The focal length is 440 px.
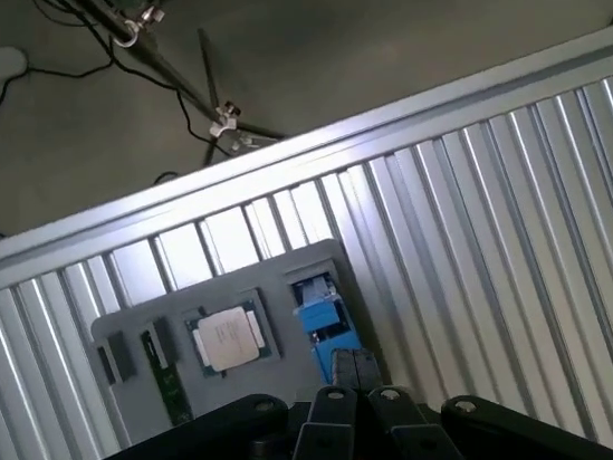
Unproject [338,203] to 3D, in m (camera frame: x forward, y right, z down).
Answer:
(0.346, 0.026, -0.021)

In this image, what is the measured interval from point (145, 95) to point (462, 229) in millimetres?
1064

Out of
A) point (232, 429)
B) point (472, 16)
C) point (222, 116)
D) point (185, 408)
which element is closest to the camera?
point (232, 429)

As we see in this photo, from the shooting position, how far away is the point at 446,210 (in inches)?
13.51

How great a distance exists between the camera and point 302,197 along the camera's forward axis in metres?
0.35

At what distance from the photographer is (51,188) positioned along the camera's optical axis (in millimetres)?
1190

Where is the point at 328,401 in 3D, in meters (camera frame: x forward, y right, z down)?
(0.104, 0.005, 0.041)

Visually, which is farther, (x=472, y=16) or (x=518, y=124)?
(x=472, y=16)

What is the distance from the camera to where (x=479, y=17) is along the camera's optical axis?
1.15 m

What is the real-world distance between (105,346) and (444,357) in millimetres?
257

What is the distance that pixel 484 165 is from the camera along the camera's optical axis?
34.2 cm

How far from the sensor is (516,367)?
1.124 feet

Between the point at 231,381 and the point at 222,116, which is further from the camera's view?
the point at 222,116

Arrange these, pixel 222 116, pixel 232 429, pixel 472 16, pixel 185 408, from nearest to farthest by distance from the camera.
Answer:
pixel 232 429
pixel 185 408
pixel 222 116
pixel 472 16

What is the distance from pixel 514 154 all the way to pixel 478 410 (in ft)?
0.95

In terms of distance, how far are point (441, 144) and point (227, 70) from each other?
950 mm

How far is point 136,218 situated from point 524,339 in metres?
0.32

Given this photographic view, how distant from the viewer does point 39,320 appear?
35.3 cm

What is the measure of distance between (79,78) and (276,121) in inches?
21.36

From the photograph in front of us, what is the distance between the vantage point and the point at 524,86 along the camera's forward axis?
34.1cm

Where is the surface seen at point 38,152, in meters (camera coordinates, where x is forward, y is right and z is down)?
(1.190, -0.719, -0.209)

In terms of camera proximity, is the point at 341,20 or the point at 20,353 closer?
the point at 20,353

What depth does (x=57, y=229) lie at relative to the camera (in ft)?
1.15
